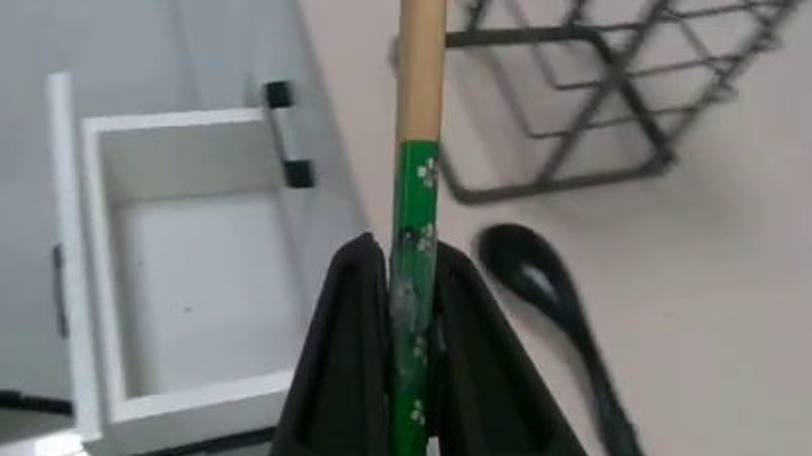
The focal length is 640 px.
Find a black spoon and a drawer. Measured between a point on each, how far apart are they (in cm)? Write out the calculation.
Black spoon: at (520, 259), depth ≈ 32.0 cm
Drawer: at (186, 297), depth ≈ 73.3 cm
Gap in the image plane ≈ 27.5 cm
Depth gap = 73.3 - 32.0 = 41.3 cm
Total distance = sqrt(gap in the image plane^2 + depth gap^2) = sqrt(27.5^2 + 41.3^2) = 49.6 cm
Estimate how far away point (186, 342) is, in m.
0.710
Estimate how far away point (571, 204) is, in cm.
37.2
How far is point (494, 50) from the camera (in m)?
0.411
